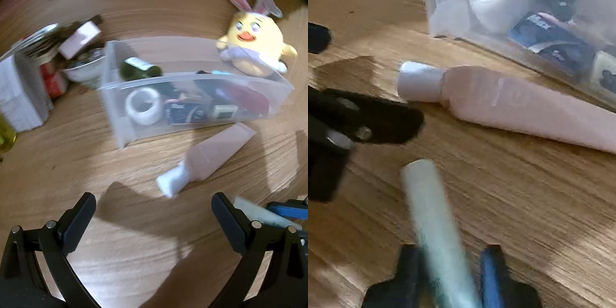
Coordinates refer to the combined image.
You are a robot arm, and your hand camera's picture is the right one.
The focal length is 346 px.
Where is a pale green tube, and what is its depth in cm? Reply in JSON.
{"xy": [453, 293], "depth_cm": 10.4}
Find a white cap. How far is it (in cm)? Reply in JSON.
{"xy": [420, 82], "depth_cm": 17.4}
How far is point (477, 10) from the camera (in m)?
0.194
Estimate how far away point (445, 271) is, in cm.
10.8
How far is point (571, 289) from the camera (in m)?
0.121
